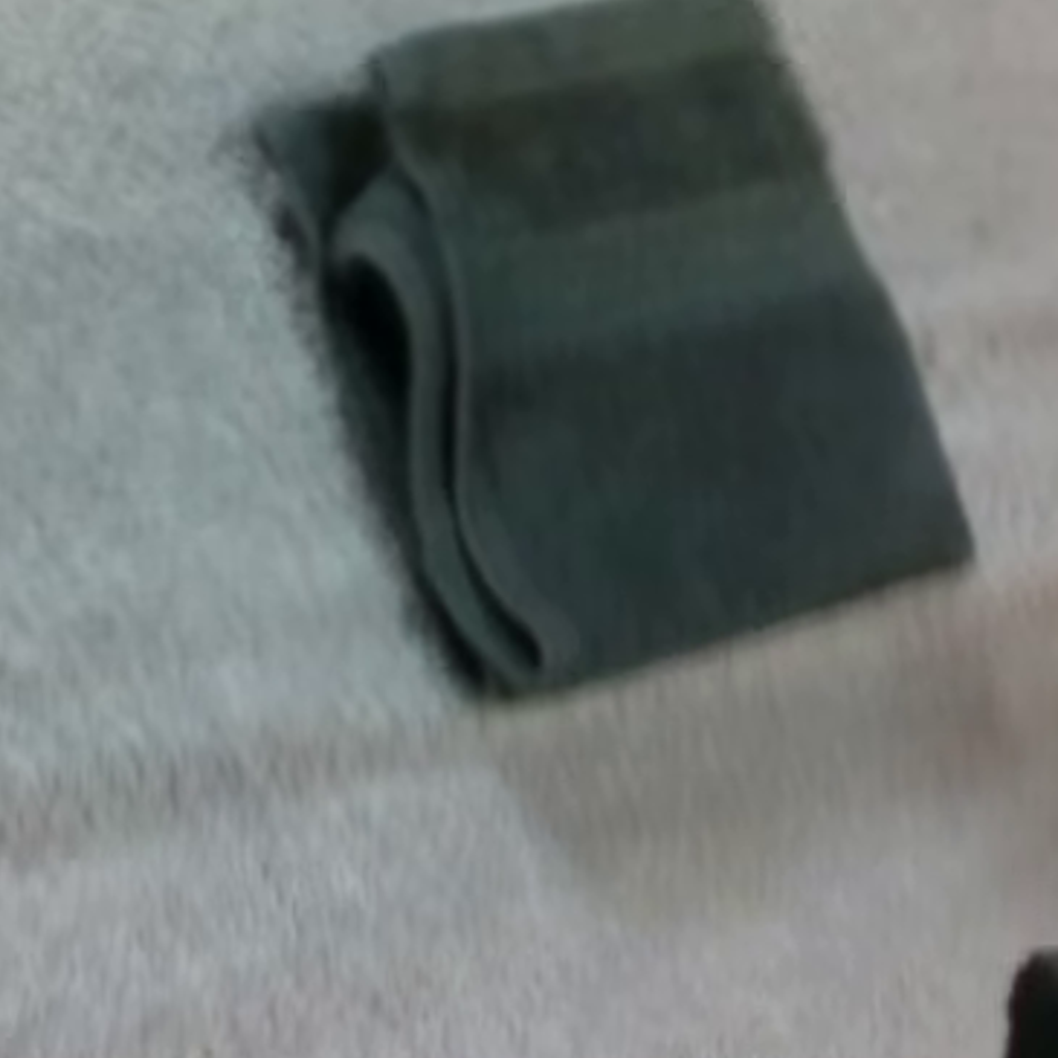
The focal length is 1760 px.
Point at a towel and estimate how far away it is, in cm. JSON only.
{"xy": [618, 314], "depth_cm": 40.5}
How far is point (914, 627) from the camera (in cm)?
43.8
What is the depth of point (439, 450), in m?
0.372
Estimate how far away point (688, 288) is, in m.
0.418
